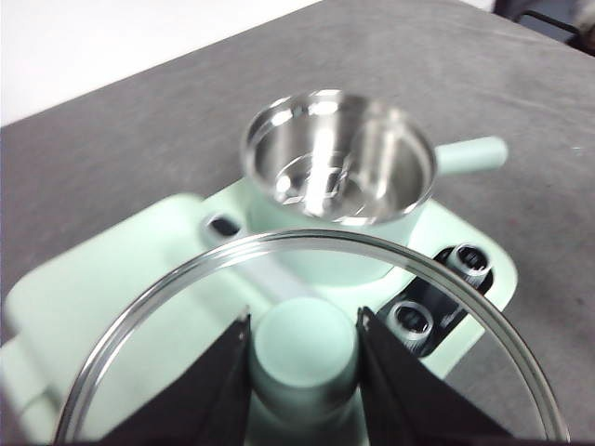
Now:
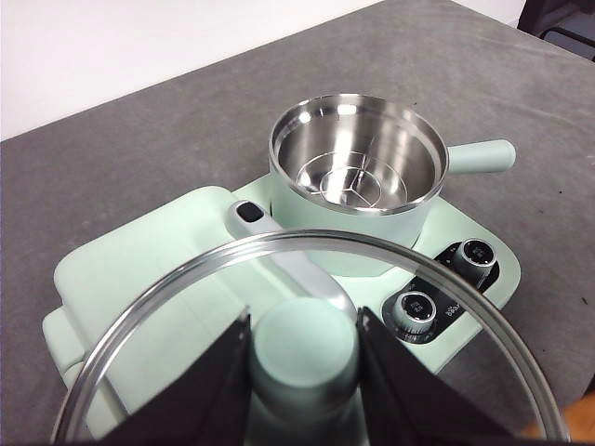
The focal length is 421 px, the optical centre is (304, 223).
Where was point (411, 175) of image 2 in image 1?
[399, 178]
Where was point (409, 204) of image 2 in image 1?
[400, 214]
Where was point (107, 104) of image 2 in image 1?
[64, 104]
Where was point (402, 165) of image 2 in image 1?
[388, 168]
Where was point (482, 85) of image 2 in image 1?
[463, 74]
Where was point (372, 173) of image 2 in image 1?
[356, 174]
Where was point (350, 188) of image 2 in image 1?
[333, 191]
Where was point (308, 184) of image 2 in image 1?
[287, 189]
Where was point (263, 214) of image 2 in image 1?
[241, 225]
